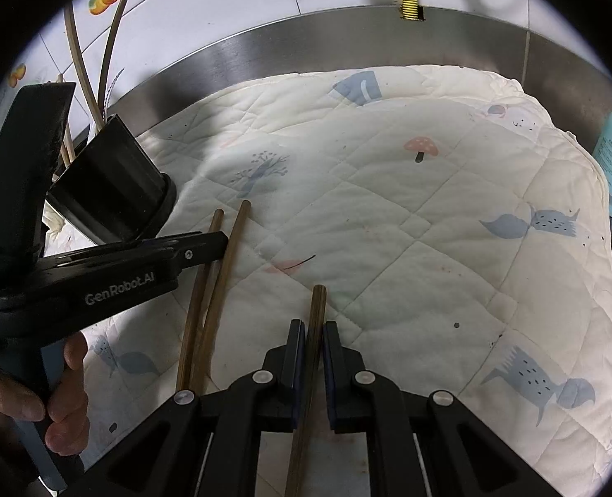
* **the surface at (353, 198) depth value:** 16.8 cm.
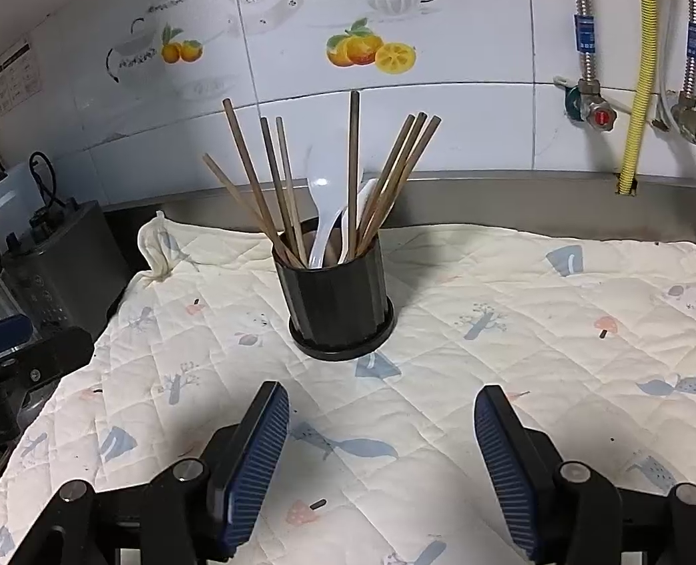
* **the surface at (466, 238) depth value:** 47.6 cm.
